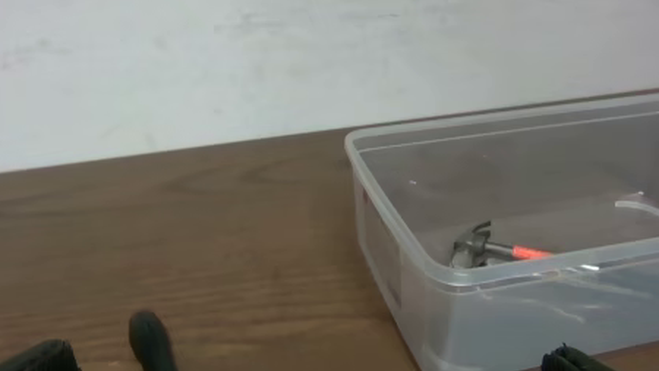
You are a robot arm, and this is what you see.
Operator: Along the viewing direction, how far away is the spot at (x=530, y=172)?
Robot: 16.5 inches.
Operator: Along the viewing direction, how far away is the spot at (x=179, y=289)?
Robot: 14.5 inches.
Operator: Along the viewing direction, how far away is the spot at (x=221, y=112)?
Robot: 22.4 inches.
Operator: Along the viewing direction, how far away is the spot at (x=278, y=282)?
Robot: 14.7 inches.
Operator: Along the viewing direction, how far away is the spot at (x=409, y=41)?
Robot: 23.1 inches.
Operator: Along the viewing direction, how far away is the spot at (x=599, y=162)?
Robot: 17.1 inches.
